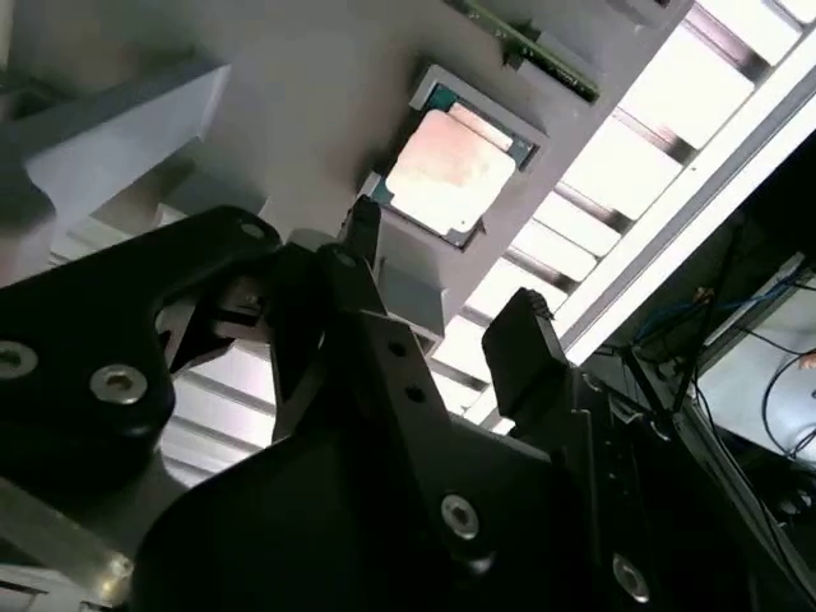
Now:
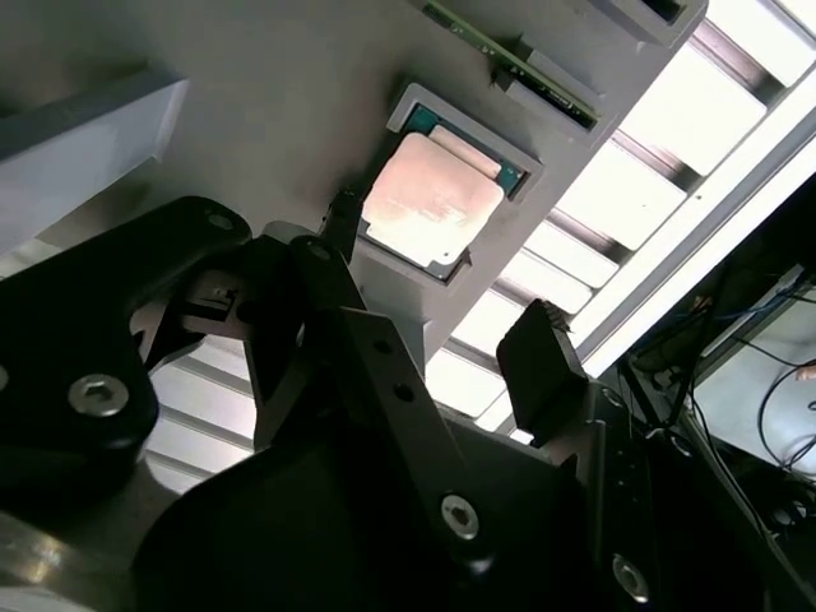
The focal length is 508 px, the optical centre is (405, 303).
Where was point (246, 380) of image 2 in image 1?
hidden
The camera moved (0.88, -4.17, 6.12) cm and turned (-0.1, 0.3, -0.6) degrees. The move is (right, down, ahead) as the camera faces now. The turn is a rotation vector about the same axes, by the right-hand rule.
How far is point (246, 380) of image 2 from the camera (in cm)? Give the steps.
Same point in image 1: hidden, so can't triangulate
Estimated depth ≈ 26.5 cm
